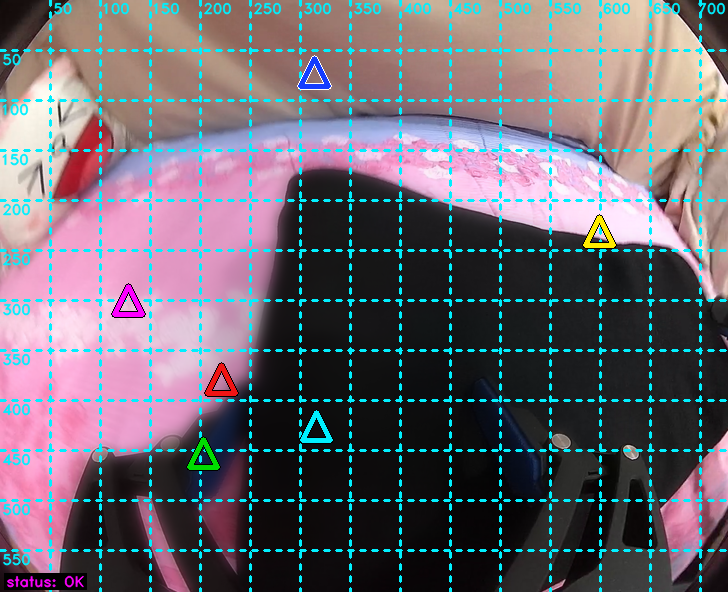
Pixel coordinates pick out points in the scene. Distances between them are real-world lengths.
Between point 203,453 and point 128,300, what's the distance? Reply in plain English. Close to 18.1 cm.
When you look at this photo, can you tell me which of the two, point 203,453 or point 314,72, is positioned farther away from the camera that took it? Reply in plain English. Point 314,72 is further.
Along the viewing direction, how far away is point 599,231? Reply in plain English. That's 24.8 cm.
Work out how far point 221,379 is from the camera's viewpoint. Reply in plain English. About 13.9 cm from the camera.
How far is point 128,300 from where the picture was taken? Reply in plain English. 17.2 cm.
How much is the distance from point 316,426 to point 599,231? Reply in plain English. roughly 35.6 cm
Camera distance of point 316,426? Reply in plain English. It's about 10.1 cm away.
